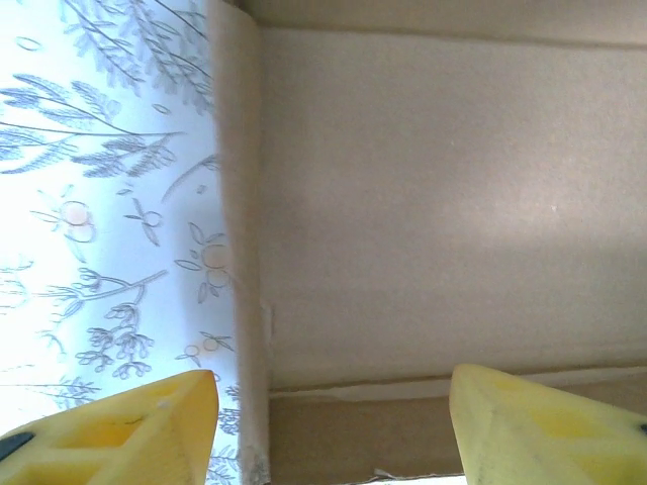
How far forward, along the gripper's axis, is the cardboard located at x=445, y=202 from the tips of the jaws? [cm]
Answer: 10.3cm.
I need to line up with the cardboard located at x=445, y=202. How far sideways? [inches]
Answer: 2.1in to the right.
